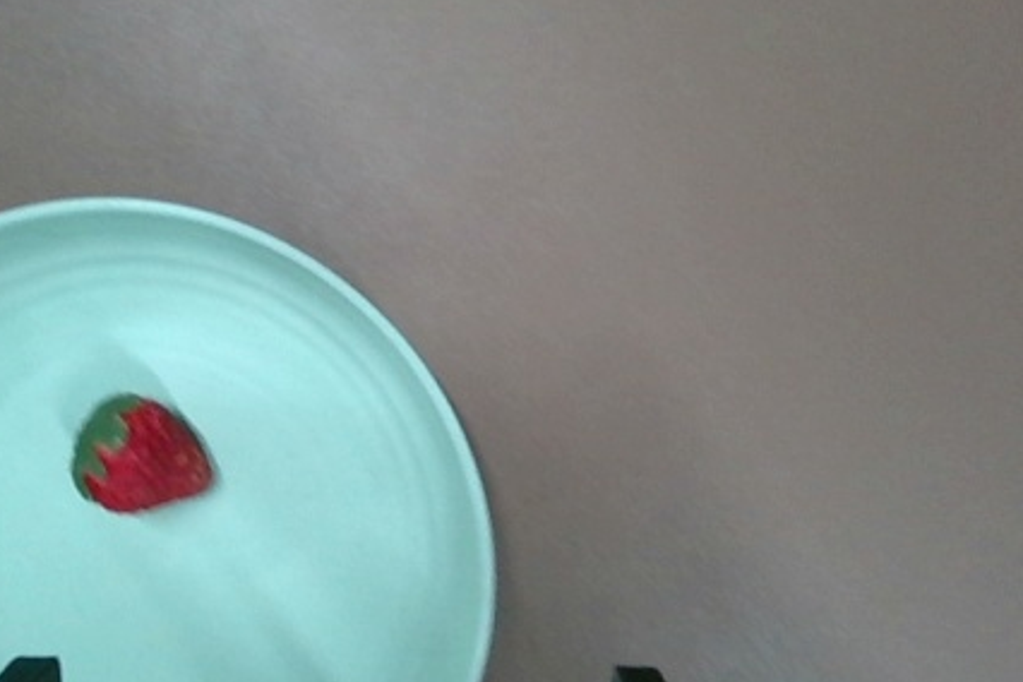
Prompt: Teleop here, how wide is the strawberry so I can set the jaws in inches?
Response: Measured across, the strawberry comes to 1.3 inches.

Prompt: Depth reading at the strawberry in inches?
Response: Looking through the camera, the strawberry is about 9.3 inches away.

